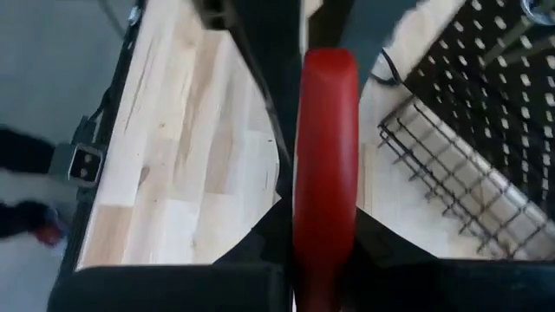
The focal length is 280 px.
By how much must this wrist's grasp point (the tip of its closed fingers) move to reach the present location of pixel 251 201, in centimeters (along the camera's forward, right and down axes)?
(24.9, -5.0, 3.8)

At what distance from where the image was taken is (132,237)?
0.348 metres

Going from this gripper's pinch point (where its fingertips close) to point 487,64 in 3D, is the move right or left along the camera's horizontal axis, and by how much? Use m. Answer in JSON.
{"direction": "right", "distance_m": 0.193}

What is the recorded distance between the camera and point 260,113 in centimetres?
39.2

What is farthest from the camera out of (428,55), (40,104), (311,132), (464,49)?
(40,104)

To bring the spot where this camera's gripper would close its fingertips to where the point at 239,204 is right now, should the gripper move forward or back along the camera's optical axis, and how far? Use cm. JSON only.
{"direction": "forward", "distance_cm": 24.8}

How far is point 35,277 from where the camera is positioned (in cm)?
102.4

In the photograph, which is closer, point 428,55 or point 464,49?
point 464,49

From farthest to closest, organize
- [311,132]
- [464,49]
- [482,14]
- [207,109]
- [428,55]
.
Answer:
[207,109] > [428,55] > [464,49] > [482,14] > [311,132]

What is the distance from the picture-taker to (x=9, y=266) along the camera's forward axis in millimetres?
1031

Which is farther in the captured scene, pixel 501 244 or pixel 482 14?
pixel 501 244

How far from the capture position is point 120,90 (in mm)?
409

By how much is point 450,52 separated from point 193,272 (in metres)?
0.356

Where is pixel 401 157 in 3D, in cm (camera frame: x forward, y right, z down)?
(36.9, 15.6, 0.0)

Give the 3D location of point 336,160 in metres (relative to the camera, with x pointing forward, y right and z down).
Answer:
(0.064, 0.012, 0.001)

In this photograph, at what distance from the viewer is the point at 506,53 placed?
0.253 m

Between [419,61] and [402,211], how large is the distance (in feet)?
0.622

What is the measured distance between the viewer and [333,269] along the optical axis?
67 mm

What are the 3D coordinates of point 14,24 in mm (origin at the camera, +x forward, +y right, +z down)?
(1318, -1271, -626)

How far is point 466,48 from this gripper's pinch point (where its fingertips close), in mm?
281

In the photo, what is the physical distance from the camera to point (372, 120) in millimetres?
387

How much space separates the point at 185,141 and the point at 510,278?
386 mm

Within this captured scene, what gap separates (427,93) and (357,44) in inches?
12.94

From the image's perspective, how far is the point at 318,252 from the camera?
0.066 meters

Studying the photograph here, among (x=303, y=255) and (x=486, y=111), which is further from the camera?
(x=486, y=111)

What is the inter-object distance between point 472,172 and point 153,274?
1.376 feet

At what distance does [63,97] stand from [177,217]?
4.037 ft
